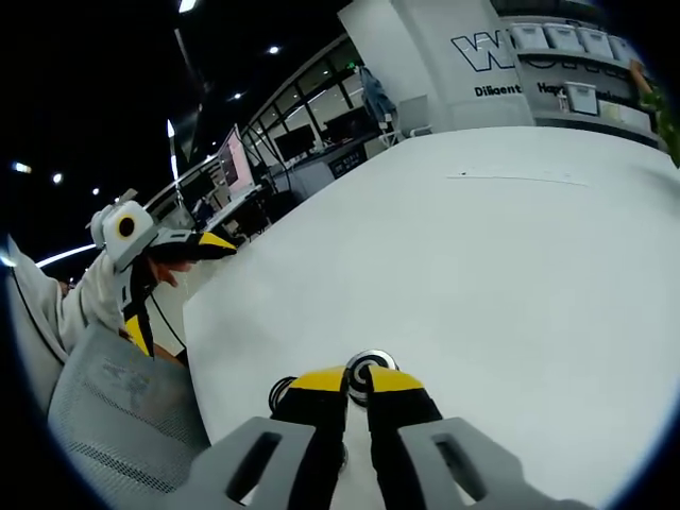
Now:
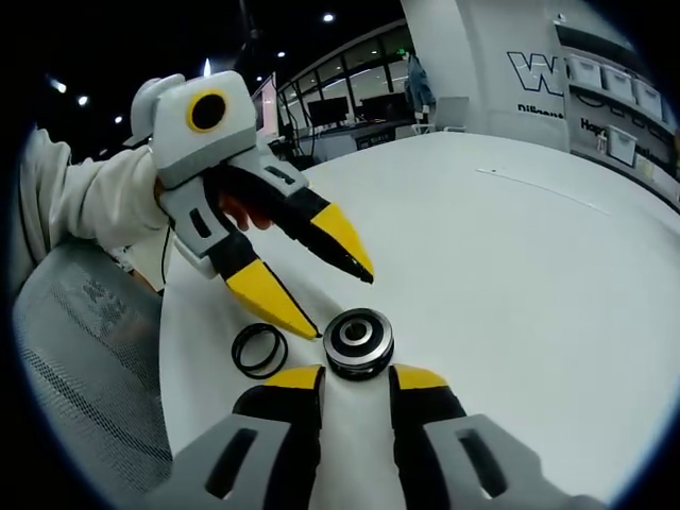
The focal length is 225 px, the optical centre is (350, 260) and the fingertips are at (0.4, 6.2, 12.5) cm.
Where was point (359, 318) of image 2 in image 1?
[367, 359]
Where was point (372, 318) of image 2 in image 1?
[374, 356]
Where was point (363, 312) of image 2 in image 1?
[369, 354]
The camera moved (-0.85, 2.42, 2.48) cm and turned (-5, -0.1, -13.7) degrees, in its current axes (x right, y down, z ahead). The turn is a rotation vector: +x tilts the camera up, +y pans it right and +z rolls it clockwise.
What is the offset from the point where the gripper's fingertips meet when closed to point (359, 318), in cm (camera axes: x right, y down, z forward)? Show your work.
In image 1: (367, 359)
Lens distortion: too large to triangulate
Depth by eye ≈ 13.3 cm
Right of the camera = (x - centre x) · depth / focal length = (359 - 350) · 13.3 / 225 = 0.5 cm
Down from the camera = (y - centre y) · depth / focal length = (318 - 260) · 13.3 / 225 = 3.4 cm
From the fingertips = (right, down, depth) - fingertips = (0.5, 3.4, 13.3) - (0.4, 6.2, 12.5) = (0.1, -2.8, 0.8) cm
Would closing now pinch that exact spot? no
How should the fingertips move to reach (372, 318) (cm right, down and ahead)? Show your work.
In image 1: (374, 356)
Lens distortion: too large to triangulate
Depth by eye ≈ 13.2 cm
Right of the camera = (x - centre x) · depth / focal length = (372 - 350) · 13.2 / 225 = 1.3 cm
Down from the camera = (y - centre y) · depth / focal length = (318 - 260) · 13.2 / 225 = 3.4 cm
From the fingertips = (right, down, depth) - fingertips = (1.3, 3.4, 13.2) - (0.4, 6.2, 12.5) = (0.9, -2.8, 0.7) cm
Would closing now pinch that exact spot? no
